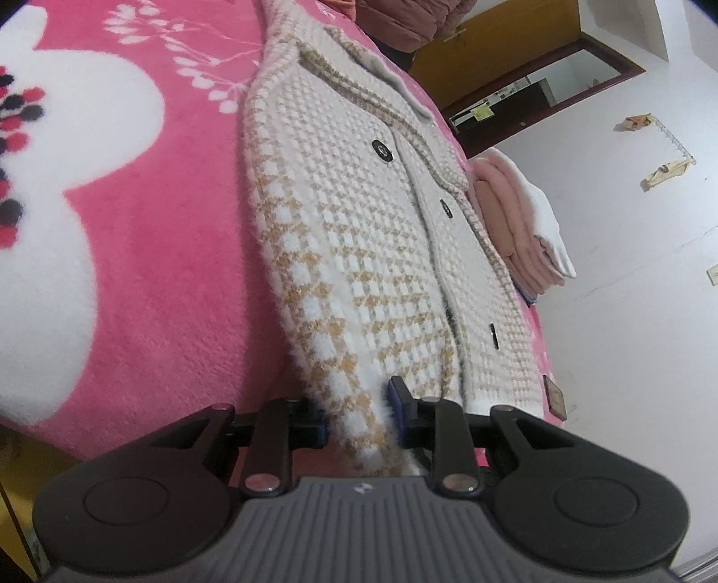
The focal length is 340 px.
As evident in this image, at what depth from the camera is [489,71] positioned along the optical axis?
2.004m

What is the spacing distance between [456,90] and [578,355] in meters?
2.166

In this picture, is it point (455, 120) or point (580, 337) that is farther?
point (455, 120)

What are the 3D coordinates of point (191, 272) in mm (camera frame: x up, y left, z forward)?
(13, 65, 116)

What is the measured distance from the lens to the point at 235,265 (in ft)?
0.429

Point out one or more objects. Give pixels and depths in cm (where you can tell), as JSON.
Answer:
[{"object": "dark-framed doorway", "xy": [539, 85]}, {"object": "white wall", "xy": [628, 292], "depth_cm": 114.1}]

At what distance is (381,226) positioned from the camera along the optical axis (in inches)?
8.80

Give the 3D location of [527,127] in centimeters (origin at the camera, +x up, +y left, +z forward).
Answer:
(118.5, -109.6, 177.7)

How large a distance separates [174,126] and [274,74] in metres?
0.106

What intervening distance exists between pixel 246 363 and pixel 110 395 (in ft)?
0.190

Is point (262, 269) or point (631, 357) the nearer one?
point (262, 269)

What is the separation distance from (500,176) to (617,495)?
740mm

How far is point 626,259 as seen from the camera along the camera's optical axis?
1.185 meters

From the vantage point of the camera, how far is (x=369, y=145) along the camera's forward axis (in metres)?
0.290

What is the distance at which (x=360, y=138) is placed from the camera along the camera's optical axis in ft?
0.927

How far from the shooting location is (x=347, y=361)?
12.6 cm

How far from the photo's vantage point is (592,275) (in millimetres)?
1289

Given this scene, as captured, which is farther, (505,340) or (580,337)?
(580,337)
